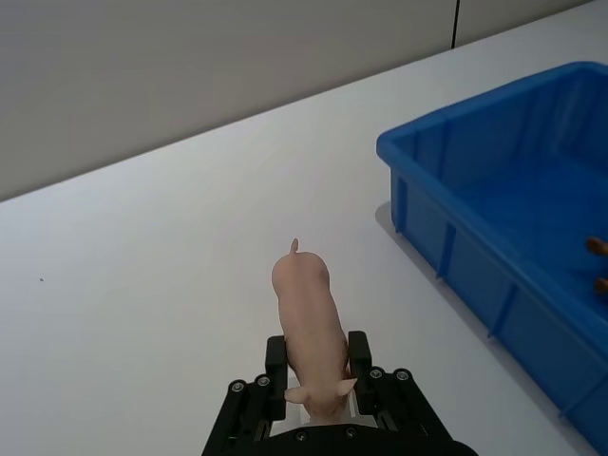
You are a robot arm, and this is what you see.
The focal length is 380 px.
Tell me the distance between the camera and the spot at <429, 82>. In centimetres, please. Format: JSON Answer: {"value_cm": 41.4}
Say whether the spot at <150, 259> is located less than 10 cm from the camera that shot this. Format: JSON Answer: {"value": false}
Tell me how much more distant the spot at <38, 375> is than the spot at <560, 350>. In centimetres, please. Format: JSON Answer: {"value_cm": 6.4}
